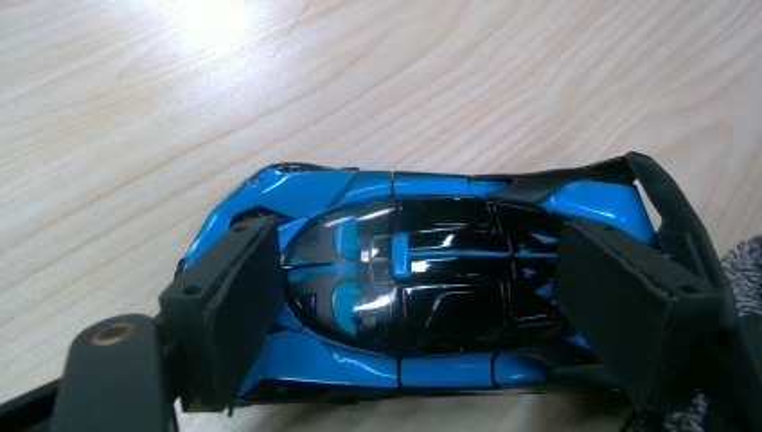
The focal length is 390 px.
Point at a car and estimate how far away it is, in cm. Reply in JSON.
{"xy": [419, 314], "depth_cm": 8.7}
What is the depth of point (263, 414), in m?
0.11
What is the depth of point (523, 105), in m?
0.17
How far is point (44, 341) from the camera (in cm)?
11.5
